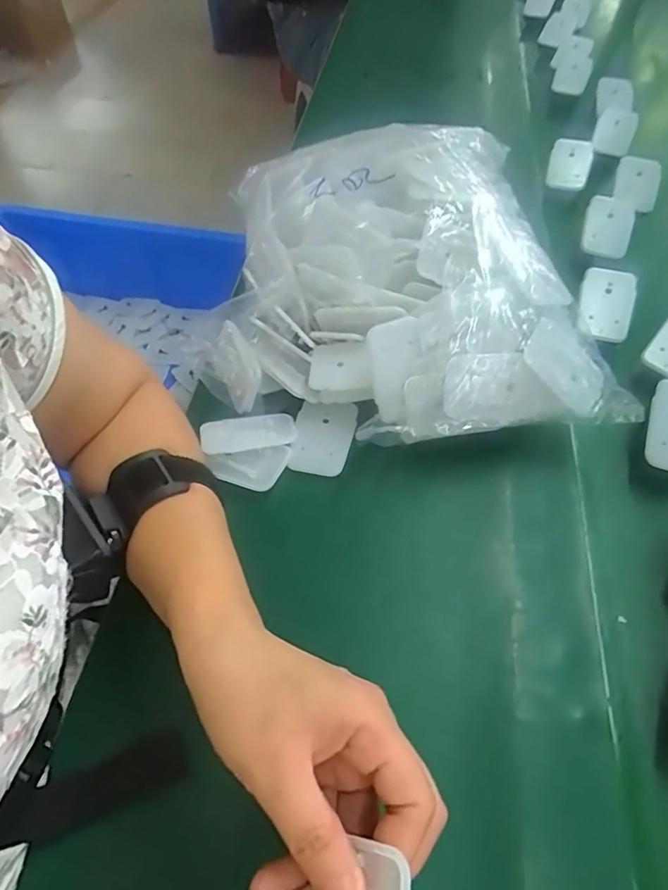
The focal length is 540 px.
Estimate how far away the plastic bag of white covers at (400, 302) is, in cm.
42.7
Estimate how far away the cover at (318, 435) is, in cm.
40.7
